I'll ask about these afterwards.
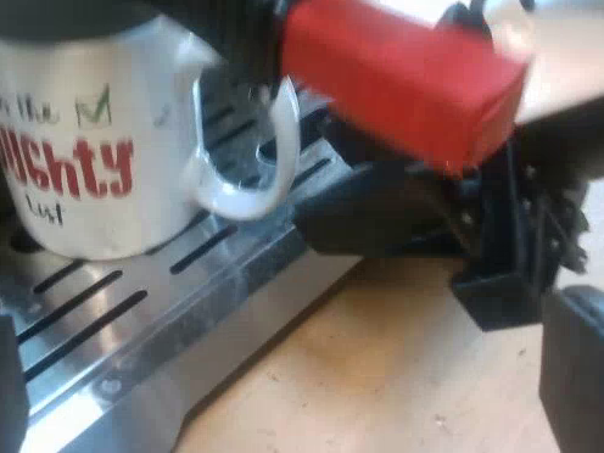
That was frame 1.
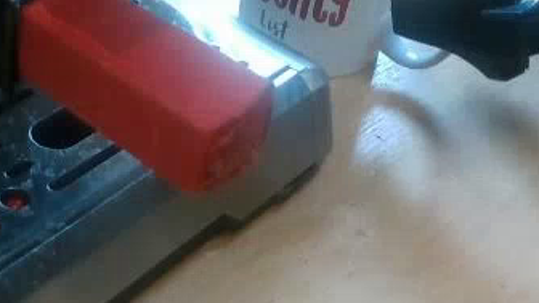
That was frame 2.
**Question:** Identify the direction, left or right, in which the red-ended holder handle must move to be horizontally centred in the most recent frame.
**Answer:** Right.

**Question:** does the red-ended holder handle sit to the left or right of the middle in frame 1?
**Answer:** Right.

